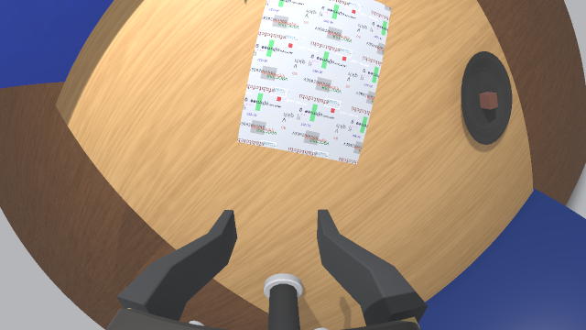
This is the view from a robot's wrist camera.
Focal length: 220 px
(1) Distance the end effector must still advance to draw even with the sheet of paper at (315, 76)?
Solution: ~24.0 cm
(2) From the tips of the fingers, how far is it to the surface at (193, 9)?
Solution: ~36.9 cm
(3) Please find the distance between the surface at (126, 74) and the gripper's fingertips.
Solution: ~40.0 cm
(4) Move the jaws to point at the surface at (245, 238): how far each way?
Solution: left 8.0 cm, down 18.3 cm
